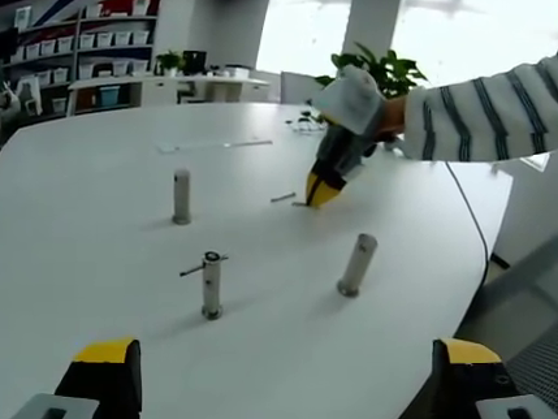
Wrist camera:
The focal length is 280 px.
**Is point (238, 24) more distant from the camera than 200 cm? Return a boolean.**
true

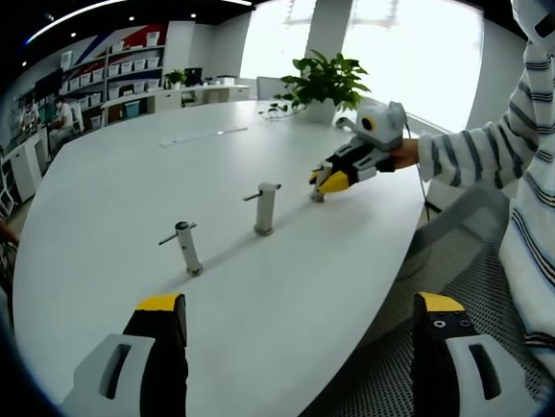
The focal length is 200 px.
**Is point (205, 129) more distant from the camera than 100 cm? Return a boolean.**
false

